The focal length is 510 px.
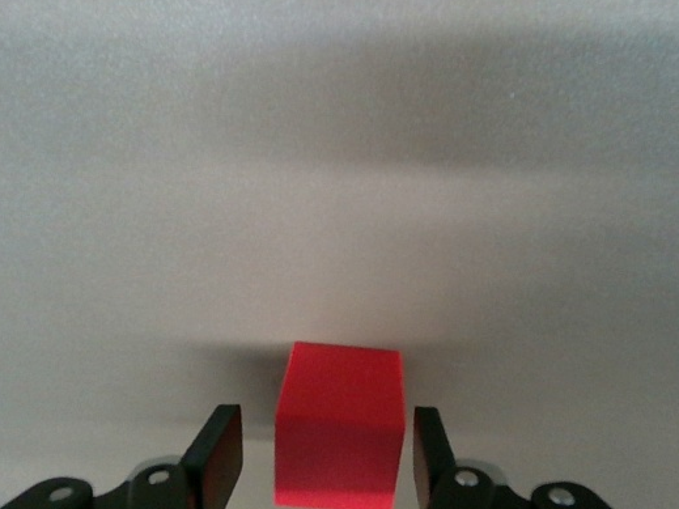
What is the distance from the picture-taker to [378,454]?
0.427 feet

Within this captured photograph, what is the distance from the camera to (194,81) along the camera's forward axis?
133 millimetres

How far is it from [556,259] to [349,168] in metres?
0.07

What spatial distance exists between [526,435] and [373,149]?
0.11m

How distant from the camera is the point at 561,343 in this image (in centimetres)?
15.4

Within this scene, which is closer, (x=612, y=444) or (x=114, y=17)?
(x=114, y=17)

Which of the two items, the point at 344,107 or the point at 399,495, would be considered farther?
the point at 399,495

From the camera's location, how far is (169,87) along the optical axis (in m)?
0.13

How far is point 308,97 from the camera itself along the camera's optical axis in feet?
0.43

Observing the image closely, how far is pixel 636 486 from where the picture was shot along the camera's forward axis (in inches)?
6.75

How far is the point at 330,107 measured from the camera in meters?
0.13

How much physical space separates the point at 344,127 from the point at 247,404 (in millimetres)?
98

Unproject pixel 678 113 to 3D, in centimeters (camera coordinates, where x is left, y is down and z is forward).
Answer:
(-8.7, -3.6, 12.6)

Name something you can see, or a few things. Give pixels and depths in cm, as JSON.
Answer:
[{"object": "red cube", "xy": [339, 427], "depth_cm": 12.9}]

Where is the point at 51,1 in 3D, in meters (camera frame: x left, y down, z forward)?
(0.072, -0.063, 0.129)

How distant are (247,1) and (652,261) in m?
0.13

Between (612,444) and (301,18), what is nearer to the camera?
(301,18)

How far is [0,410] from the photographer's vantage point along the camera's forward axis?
0.18m
